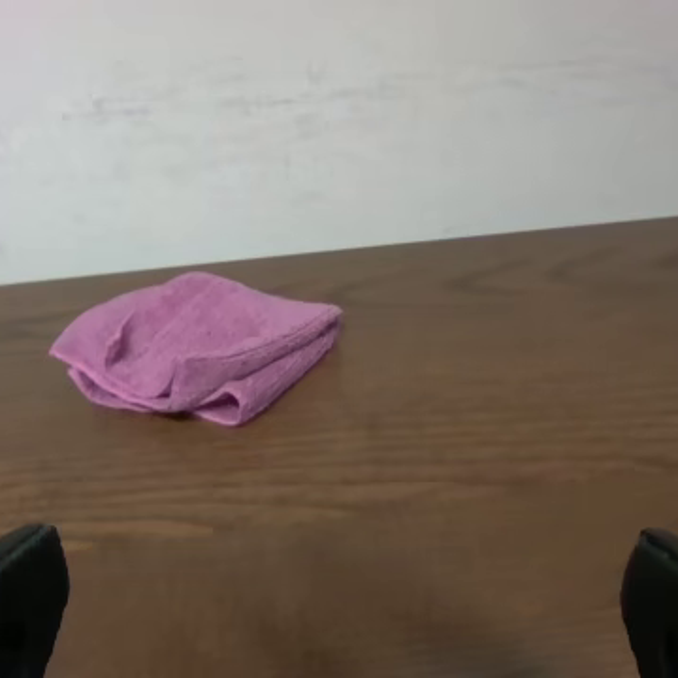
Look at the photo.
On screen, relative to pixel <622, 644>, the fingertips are higher.
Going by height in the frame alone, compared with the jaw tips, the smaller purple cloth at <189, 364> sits higher.
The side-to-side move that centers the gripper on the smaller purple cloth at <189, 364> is 9 centimeters left.
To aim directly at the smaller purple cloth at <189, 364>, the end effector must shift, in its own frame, down.
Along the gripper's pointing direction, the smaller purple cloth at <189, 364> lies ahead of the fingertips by 27 centimeters.
